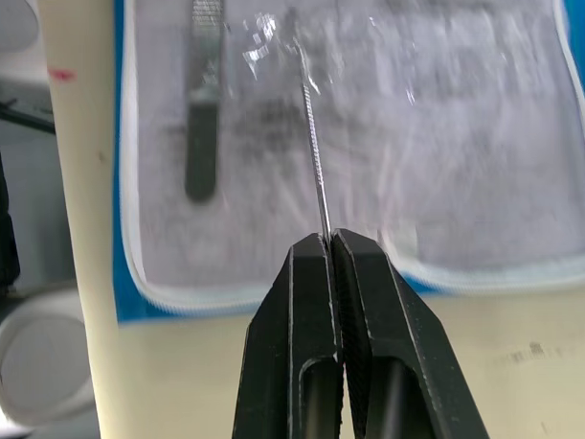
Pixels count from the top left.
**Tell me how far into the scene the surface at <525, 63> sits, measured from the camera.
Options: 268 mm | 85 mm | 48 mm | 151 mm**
151 mm

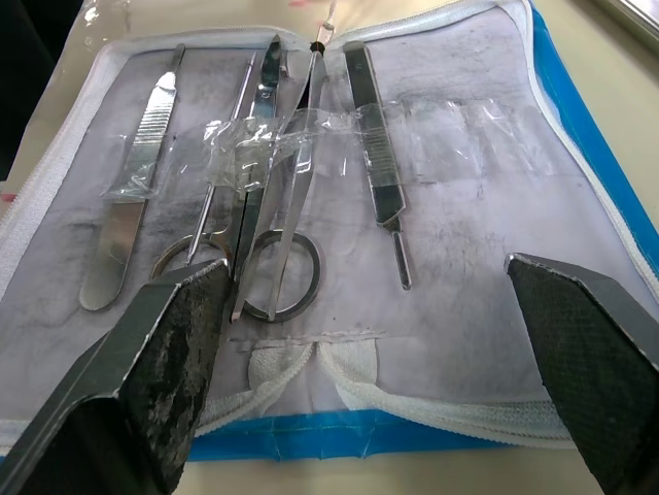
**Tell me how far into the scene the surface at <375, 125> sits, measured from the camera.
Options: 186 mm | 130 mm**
130 mm

